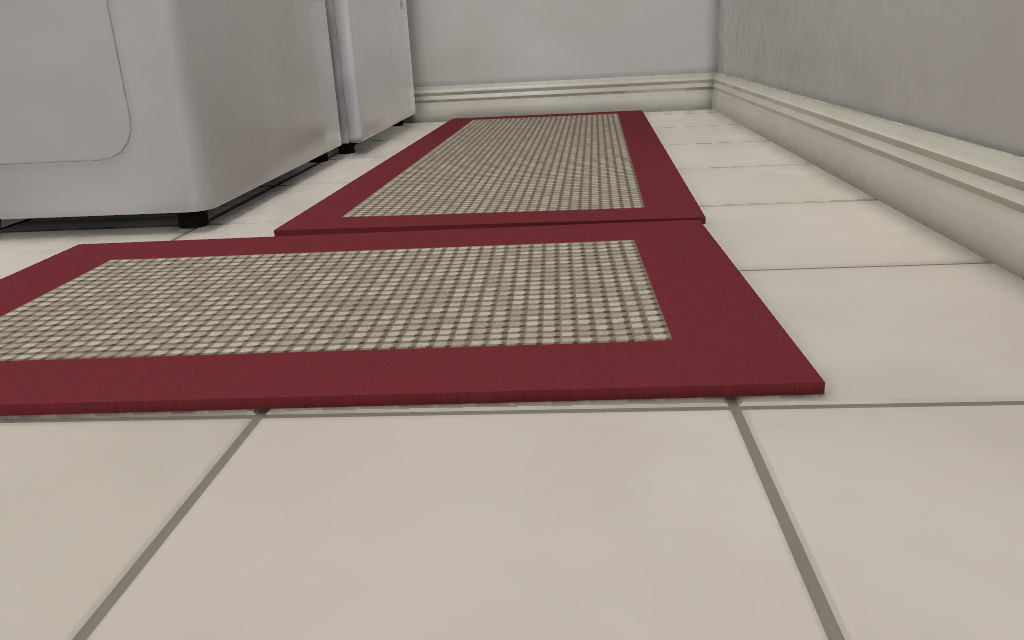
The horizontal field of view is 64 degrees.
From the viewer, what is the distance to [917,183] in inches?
37.14

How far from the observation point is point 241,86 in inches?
47.31

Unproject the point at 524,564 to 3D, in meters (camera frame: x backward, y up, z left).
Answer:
(-0.373, -0.111, -0.006)

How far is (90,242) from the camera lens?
3.511 ft

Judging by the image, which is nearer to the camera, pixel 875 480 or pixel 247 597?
pixel 247 597

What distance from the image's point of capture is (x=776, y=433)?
479 mm

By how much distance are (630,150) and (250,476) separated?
1.222 metres

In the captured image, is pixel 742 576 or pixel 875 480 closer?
pixel 742 576

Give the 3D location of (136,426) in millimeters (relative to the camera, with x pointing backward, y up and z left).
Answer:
(-533, -69, 243)

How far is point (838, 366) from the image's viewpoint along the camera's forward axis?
22.30 inches

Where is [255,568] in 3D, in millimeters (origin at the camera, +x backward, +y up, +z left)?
(-381, -115, 119)

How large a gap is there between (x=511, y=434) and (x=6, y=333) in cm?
48.5

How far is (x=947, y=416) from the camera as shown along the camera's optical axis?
48.8 cm

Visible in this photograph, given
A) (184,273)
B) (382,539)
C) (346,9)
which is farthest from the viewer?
(346,9)

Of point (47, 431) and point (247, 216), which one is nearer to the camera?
point (47, 431)

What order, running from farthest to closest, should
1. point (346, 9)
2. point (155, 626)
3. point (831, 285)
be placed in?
1. point (346, 9)
2. point (831, 285)
3. point (155, 626)

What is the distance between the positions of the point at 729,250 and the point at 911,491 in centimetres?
48.4

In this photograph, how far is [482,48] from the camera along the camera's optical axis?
7.589 ft

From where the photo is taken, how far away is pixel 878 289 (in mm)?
720

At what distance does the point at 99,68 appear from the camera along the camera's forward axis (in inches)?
40.45

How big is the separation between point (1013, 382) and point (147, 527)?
1.713 ft

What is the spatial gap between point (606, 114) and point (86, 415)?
6.149 feet

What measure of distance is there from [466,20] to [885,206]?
1.556 metres
